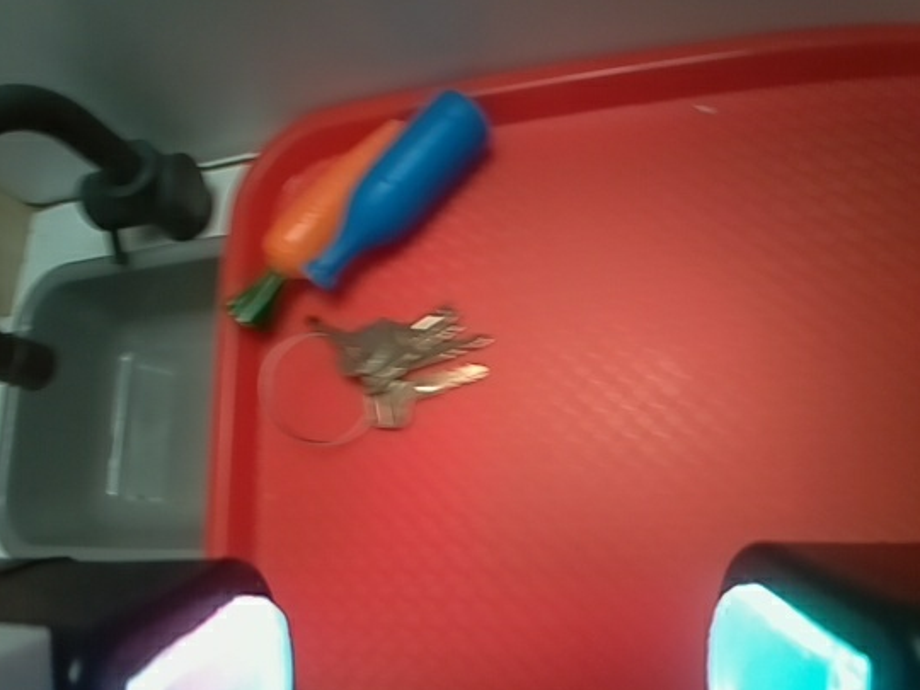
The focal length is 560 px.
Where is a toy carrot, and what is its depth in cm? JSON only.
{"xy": [307, 224], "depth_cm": 26.5}
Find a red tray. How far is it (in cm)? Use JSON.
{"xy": [747, 259], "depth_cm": 24.2}
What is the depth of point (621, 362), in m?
0.244
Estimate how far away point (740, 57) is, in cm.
25.0
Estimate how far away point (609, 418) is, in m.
0.240
